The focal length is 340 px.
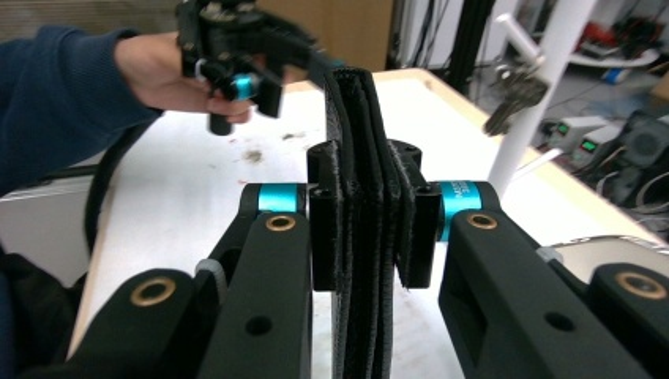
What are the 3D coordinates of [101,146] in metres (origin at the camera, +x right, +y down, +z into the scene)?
(-0.233, -0.043, 0.341)

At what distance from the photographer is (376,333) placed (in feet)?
0.316

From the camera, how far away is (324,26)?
1795mm

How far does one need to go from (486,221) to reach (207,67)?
0.673 feet

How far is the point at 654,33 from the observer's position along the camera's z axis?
2.489 metres

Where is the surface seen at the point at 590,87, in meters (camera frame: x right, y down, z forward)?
(1.724, -0.681, 2.286)

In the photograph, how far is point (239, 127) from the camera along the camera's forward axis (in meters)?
0.520

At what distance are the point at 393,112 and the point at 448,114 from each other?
0.092 metres

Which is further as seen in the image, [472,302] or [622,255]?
[622,255]

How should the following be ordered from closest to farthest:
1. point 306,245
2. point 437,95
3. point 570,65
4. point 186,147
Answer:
point 306,245, point 186,147, point 437,95, point 570,65

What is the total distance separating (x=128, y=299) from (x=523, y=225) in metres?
0.400

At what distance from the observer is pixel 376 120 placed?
101 mm

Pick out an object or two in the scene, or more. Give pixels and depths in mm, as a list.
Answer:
- layered black pouch (355,119): 102 mm

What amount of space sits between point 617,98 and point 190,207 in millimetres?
2702

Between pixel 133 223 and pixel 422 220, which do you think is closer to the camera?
pixel 422 220

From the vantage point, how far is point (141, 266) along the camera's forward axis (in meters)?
0.324

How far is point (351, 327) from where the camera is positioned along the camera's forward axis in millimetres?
96

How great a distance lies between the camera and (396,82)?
0.661 meters
